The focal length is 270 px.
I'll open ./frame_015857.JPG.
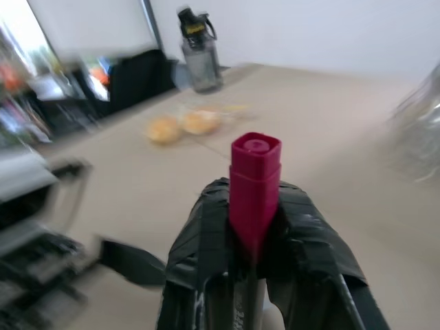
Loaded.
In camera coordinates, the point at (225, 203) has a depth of 7 cm.
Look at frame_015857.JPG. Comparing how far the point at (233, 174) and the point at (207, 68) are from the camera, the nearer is the point at (233, 174).
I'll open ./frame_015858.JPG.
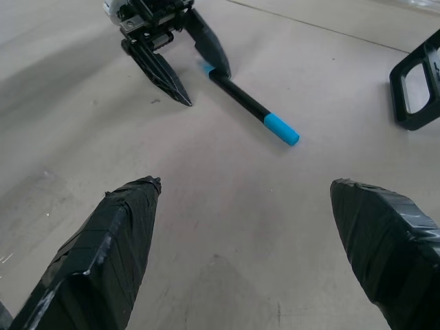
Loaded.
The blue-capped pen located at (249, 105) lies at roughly 22 cm from the camera.
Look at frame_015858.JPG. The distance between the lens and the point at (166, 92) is 24 cm.
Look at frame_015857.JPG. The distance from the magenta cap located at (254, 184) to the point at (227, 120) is 45 cm.
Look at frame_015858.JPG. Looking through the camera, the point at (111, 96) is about 24 cm away.
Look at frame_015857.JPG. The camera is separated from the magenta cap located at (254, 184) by 6 cm.
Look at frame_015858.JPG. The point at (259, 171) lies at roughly 19 cm from the camera.
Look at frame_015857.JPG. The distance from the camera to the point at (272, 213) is 7 cm.
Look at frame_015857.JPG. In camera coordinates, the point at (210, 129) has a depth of 49 cm.
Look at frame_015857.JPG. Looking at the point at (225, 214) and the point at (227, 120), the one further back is the point at (227, 120).
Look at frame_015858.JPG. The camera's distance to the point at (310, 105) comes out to 23 cm.
